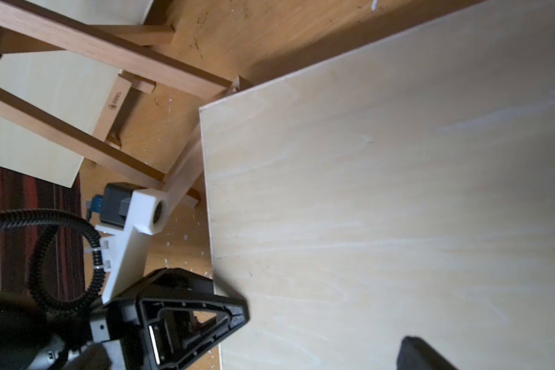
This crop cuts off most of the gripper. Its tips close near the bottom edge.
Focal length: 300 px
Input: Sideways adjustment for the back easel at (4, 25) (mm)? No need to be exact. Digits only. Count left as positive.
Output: 171
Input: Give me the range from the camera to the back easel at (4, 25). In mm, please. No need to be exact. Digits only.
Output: 212
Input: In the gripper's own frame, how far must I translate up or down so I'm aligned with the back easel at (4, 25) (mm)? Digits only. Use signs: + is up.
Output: 87
